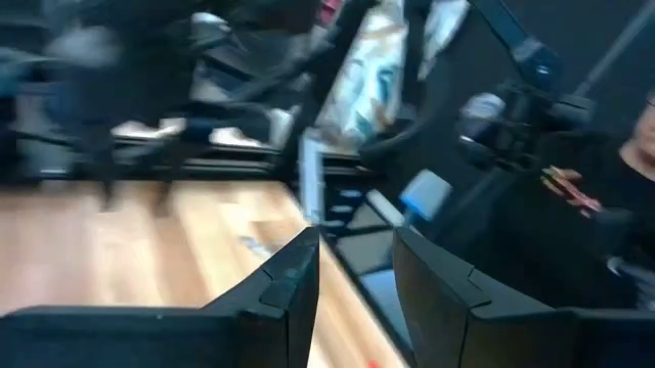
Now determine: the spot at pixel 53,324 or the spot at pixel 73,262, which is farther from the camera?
The spot at pixel 73,262.
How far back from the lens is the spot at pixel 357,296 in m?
0.434 m.
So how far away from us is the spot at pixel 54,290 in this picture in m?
0.282 m.
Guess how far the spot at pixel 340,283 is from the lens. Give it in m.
0.439 m.
